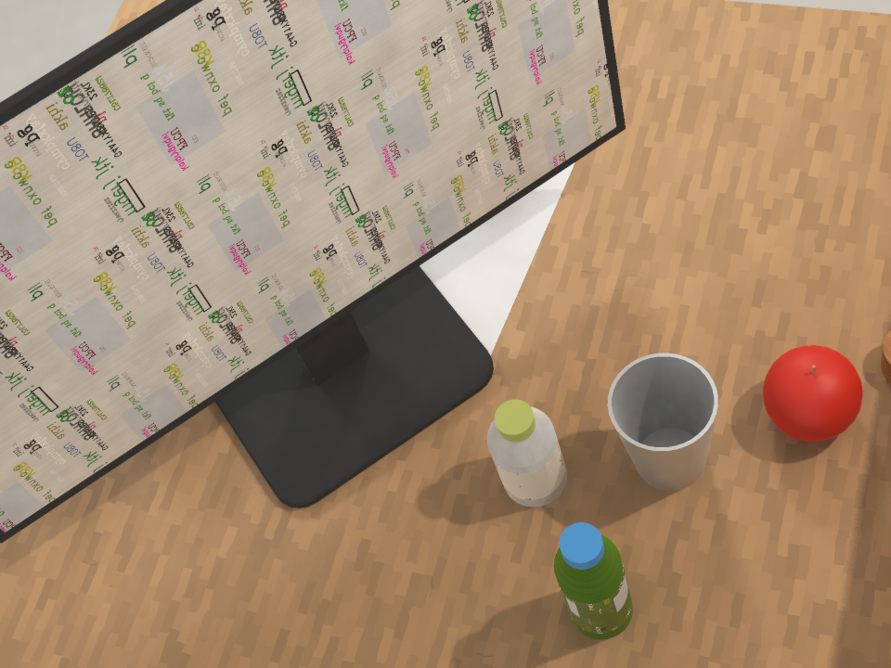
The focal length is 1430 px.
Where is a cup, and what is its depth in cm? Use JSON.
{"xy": [665, 417], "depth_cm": 116.6}
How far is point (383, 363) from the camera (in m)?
1.25
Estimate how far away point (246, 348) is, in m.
1.14
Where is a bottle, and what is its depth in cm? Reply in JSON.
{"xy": [526, 454], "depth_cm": 109.7}
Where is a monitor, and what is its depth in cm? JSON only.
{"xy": [269, 225], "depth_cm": 104.9}
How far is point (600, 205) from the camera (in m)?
1.30
